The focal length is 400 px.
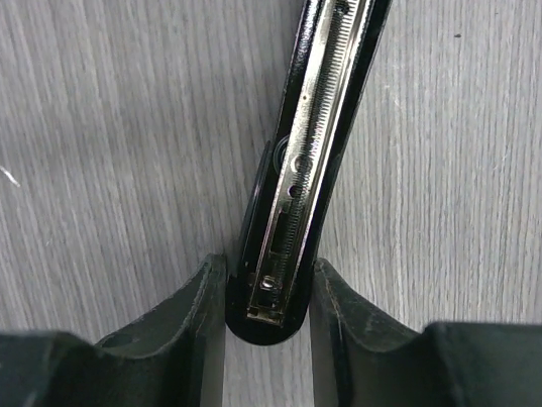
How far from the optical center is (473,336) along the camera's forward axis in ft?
0.114

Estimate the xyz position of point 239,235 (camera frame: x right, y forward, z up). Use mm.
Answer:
(-12, 152, -12)

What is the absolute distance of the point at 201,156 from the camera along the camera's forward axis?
0.476 feet

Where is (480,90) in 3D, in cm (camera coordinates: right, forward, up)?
(7.5, 14.1, 4.0)

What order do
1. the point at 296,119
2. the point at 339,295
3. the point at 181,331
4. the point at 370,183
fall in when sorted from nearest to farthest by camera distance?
the point at 181,331 → the point at 339,295 → the point at 296,119 → the point at 370,183

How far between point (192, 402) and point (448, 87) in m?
0.129

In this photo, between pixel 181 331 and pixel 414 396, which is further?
pixel 181 331

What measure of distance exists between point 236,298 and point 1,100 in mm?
107

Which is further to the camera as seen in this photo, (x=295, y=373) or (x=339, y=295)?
(x=295, y=373)

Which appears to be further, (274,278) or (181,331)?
(274,278)

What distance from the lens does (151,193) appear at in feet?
0.485

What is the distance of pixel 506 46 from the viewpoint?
0.451ft

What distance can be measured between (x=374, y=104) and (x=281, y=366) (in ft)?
0.365

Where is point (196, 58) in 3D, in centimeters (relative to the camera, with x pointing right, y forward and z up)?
(-2.6, 13.8, 5.0)

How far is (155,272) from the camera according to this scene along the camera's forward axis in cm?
15.5

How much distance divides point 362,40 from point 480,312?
118 millimetres

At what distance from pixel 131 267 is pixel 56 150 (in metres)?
0.051

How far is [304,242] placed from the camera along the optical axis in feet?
0.422

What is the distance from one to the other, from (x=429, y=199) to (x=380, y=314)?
0.075m

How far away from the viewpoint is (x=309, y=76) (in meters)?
0.120

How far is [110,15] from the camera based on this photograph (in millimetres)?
134

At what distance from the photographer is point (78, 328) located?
0.525ft

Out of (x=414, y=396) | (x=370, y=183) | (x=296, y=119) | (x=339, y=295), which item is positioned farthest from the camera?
(x=370, y=183)
